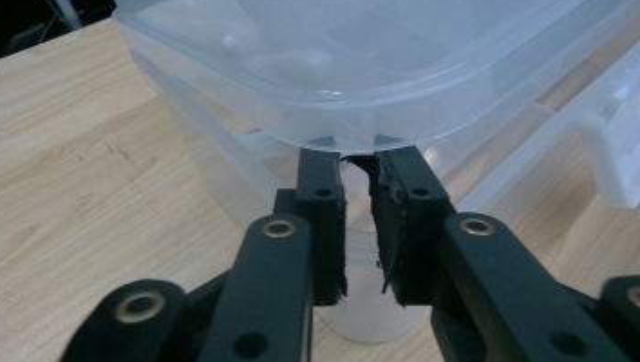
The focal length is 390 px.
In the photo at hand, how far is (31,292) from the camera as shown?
226mm

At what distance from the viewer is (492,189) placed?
11.5 cm

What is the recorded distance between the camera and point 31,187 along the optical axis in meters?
0.28

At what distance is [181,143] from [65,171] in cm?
8.3

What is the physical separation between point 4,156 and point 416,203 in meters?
0.34

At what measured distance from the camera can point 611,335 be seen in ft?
0.19

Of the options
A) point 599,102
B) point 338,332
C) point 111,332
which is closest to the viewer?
point 111,332

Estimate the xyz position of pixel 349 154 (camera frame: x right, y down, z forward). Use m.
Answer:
(0.008, -0.007, 0.109)

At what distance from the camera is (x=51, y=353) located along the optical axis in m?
0.20

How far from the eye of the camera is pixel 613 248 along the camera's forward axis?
0.22m

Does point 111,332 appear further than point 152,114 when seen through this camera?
No

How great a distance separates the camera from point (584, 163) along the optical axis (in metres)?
0.26

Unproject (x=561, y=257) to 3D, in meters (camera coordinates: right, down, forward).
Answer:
(0.137, 0.044, 0.218)

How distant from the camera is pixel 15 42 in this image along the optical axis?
1.69 meters

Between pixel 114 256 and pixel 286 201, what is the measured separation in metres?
0.19

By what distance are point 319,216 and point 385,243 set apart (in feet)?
0.07

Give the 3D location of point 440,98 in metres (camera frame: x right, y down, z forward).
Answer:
(0.031, -0.021, 0.101)

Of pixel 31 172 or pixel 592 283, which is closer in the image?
pixel 592 283

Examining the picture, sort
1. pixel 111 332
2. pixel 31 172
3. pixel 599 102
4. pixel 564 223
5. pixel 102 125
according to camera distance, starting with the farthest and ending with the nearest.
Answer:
pixel 102 125
pixel 31 172
pixel 564 223
pixel 599 102
pixel 111 332

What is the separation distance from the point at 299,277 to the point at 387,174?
4.2cm

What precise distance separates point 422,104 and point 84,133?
30.3 centimetres

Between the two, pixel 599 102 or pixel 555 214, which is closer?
pixel 599 102

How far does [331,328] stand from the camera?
0.657 ft
